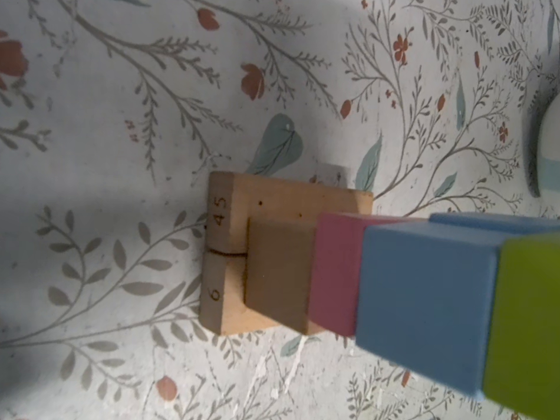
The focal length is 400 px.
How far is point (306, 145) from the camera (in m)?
0.165
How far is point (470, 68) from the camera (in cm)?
24.7
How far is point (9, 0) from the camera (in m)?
0.097
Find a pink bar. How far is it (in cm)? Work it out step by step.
Position in the image: (332, 304)
Edges: (312, 321), (368, 215)
Span in pixels = √((368 − 312)² + (321 − 215)²) = 120 px
Physical span ≈ 3.1 cm
Distance from the camera = focal length × physical span / span in pixels = 400 × 3.1 / 120 = 10.3 cm
